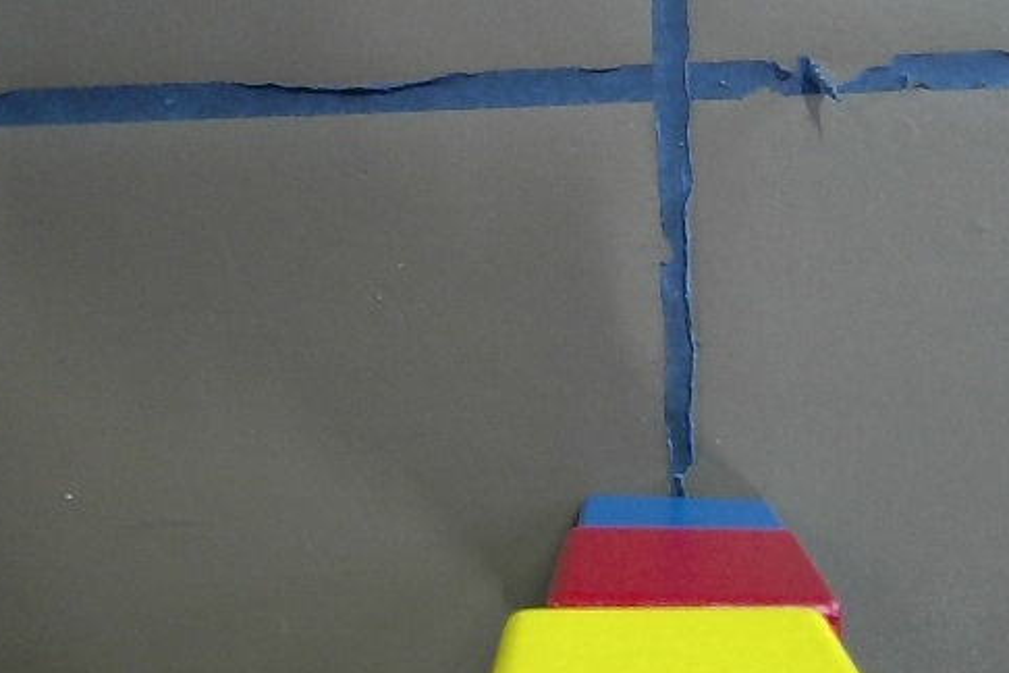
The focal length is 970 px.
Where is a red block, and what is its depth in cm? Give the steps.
Position in the image: (611, 568)
Edges: (561, 557), (825, 582)
Span in pixels = sqrt((825 - 561)^2 + (582 - 557)^2) = 265 px
Actual span: about 5.6 cm
Depth = focal length * actual span / span in pixels = 970 * 5.6 / 265 = 20.5 cm
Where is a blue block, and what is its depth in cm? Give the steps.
Position in the image: (603, 512)
Edges: (584, 510), (777, 513)
Span in pixels = sqrt((777 - 584)^2 + (513 - 510)^2) = 193 px
Actual span: about 4.9 cm
Depth = focal length * actual span / span in pixels = 970 * 4.9 / 193 = 24.6 cm
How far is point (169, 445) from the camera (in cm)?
26.7
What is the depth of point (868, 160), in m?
0.260
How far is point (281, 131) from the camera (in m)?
0.263
